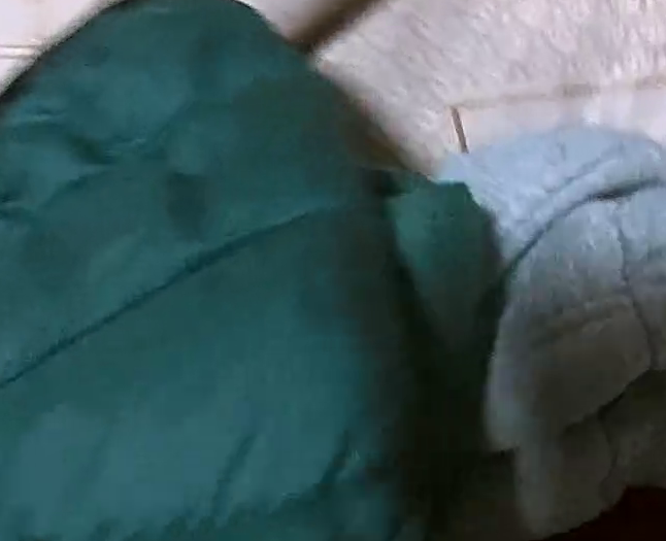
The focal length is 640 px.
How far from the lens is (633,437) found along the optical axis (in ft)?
0.508

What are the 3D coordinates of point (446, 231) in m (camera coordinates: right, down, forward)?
(0.026, -0.009, 0.142)

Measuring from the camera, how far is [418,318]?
128 mm

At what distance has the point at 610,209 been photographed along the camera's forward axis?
5.96 inches

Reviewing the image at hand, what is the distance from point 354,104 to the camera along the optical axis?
22.9 centimetres

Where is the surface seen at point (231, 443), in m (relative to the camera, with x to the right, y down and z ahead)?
(-0.017, 0.030, 0.105)

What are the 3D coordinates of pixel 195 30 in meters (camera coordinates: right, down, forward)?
(-0.033, -0.062, 0.151)

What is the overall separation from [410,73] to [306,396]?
0.155m

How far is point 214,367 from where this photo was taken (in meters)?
0.110

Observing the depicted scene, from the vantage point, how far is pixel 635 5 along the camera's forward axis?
0.661 ft

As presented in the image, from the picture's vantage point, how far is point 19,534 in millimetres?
107

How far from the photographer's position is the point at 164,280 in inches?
4.79

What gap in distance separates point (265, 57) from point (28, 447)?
0.105m

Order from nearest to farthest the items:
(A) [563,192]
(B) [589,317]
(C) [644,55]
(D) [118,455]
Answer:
1. (D) [118,455]
2. (B) [589,317]
3. (A) [563,192]
4. (C) [644,55]

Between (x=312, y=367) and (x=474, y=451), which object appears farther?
(x=474, y=451)

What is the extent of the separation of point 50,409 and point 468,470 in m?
0.106

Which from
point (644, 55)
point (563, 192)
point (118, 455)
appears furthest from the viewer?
point (644, 55)

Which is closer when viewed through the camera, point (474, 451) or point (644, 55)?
point (474, 451)

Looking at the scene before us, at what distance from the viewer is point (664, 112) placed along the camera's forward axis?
8.07 inches

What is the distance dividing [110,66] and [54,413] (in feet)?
0.292

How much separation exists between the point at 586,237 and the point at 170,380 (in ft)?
0.343

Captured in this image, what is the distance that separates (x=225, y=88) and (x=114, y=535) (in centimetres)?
10.0

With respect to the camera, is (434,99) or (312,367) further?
(434,99)
